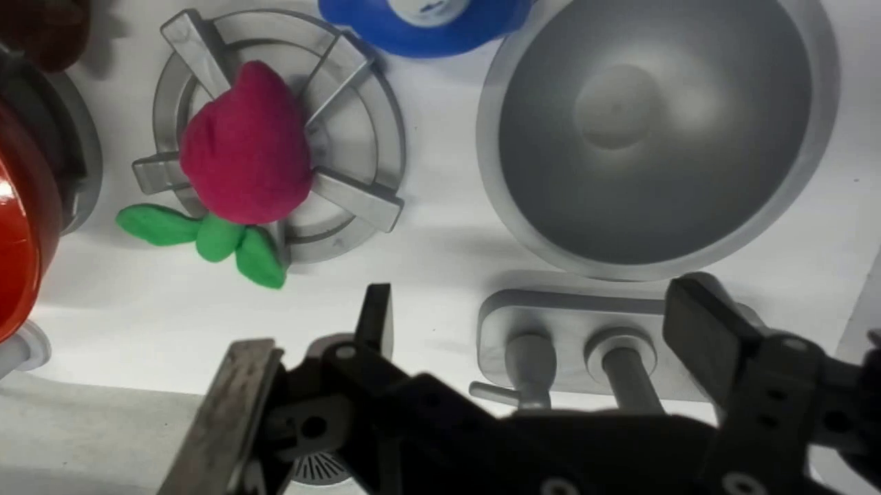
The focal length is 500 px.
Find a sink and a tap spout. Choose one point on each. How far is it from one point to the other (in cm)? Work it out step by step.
Sink: pixel (619, 227), depth ≈ 26.8 cm
Tap spout: pixel (632, 379), depth ≈ 24.9 cm
Difference across the image ≈ 7.6 cm
Depth difference = 26.8 - 24.9 = 1.9 cm
Total distance = √(difference across the image² + depth difference²) = √(7.6² + 1.9²) = 7.8 cm
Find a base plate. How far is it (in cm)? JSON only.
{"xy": [569, 348], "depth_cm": 28.2}
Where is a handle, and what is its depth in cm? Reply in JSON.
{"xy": [530, 362], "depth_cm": 26.3}
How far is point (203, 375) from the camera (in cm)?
34.2
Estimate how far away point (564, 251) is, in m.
0.273
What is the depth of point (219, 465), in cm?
8.1
